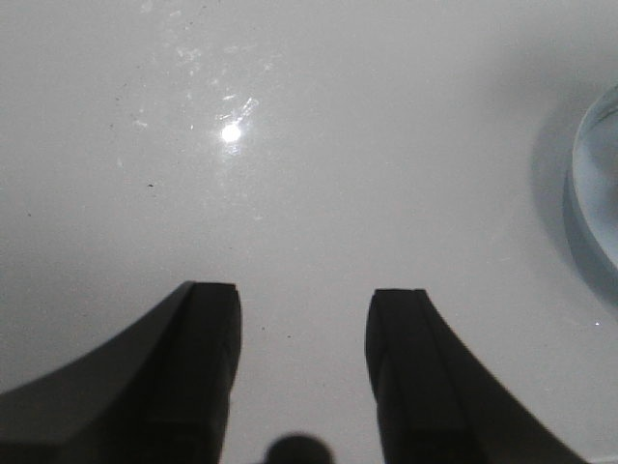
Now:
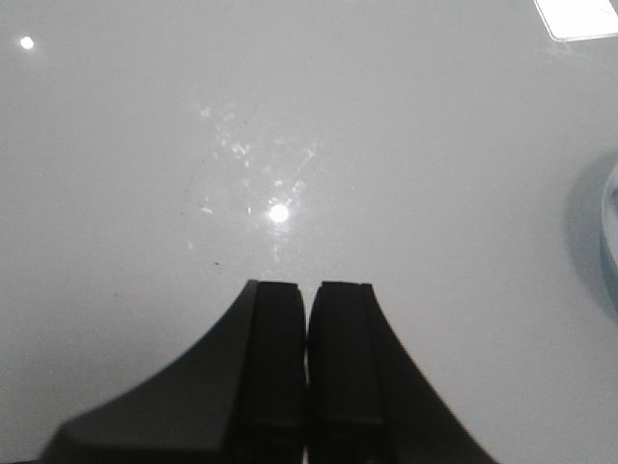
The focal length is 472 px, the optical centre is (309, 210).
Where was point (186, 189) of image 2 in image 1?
[117, 97]
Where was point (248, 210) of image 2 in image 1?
[190, 127]
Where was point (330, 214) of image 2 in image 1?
[284, 137]
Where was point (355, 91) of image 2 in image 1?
out of view
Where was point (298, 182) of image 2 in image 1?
[250, 98]
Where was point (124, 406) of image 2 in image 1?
on the gripper
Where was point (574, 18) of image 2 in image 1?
out of view
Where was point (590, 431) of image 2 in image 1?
[538, 379]
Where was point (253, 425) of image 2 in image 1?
on the gripper
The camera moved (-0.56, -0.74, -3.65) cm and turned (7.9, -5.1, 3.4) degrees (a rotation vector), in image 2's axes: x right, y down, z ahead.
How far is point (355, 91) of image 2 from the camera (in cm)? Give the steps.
In image 1: out of view, so can't triangulate
Depth ≈ 42.3 cm
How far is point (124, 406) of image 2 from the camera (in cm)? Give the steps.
In image 1: it moves with the camera, so can't triangulate
Depth ≈ 6.9 cm
